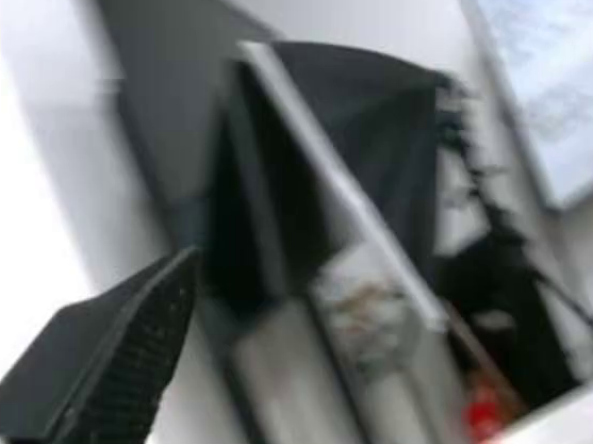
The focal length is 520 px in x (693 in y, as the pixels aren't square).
**Question:** How far is the spot at (x=397, y=218) from me, looking through this camera? Report lengths in feet. Digits only.
**Answer:** 3.9

**Question:** What's farther from the viewpoint: the spot at (x=548, y=76) or the spot at (x=389, y=102)?
**Answer:** spot at (x=548, y=76)

**Question:** Give me the depth of the spot at (x=374, y=364). Report lengths in feet. Digits only.
**Answer:** 5.9

**Question:** Report the depth difference of the spot at (x=550, y=246) with respect to the spot at (x=400, y=364). Report lengths in feet. Digits only.
**Answer:** 1.7

**Question:** camera to the spot at (x=465, y=272) distance pls
Report lengths in feet. Digits only.
**Answer:** 7.7

**Question:** what is distance between the spot at (x=548, y=76) and the spot at (x=465, y=272)
Report lengths in feet. Digits only.
**Answer:** 2.5

